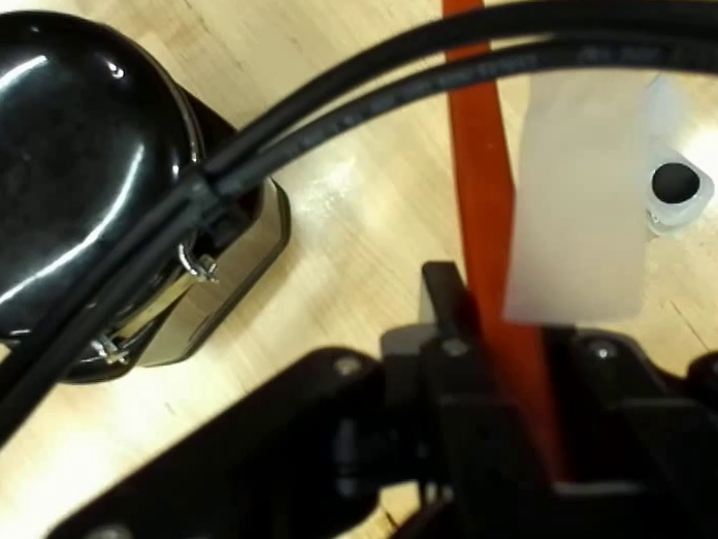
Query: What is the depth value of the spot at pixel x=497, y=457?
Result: 9.4cm
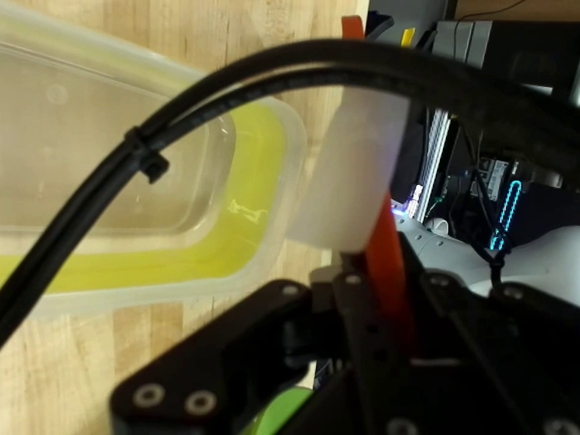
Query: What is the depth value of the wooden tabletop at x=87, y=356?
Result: 28.2cm
